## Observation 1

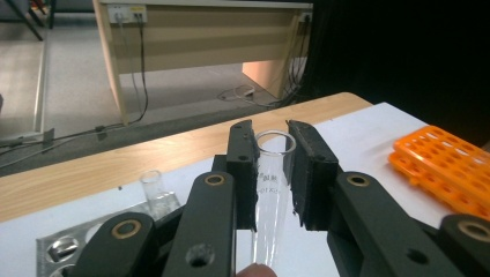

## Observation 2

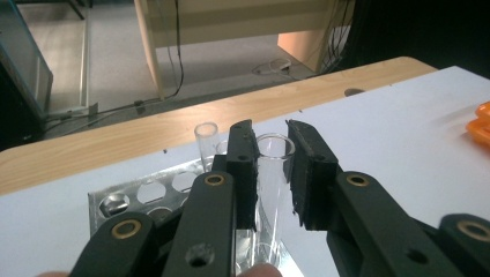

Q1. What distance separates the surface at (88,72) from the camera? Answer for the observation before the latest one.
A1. 213 cm

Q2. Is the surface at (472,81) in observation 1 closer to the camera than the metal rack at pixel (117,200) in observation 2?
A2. no

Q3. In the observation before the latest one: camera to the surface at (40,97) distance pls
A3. 173 cm

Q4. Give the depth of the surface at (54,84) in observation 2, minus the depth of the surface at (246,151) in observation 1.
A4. 159 cm

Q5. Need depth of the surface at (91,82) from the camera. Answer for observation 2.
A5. 174 cm

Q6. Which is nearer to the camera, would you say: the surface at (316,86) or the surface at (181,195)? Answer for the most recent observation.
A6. the surface at (181,195)

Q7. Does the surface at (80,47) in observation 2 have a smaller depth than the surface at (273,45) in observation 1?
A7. no

